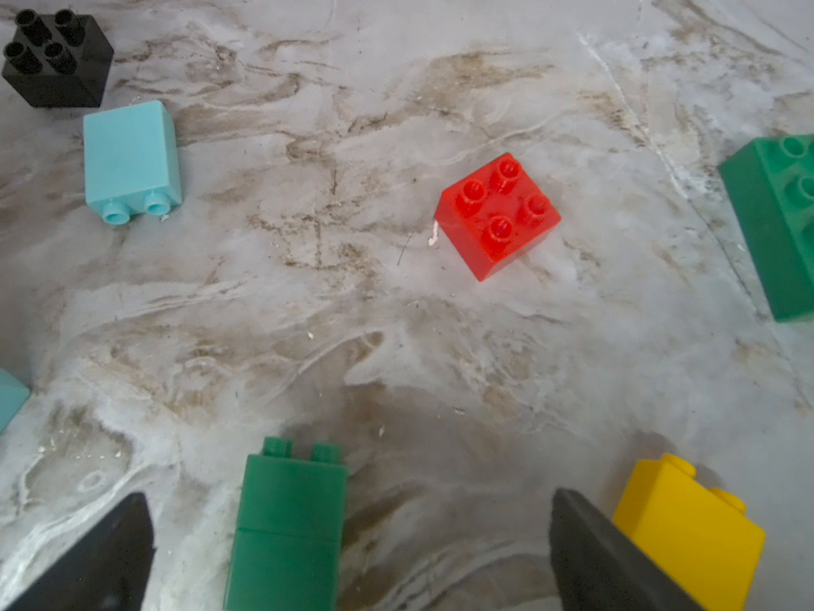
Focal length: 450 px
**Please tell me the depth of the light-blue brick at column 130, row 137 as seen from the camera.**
The depth is 17.8 cm.

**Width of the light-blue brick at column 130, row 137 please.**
Close to 3.5 cm.

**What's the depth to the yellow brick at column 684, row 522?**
It's 13.2 cm away.

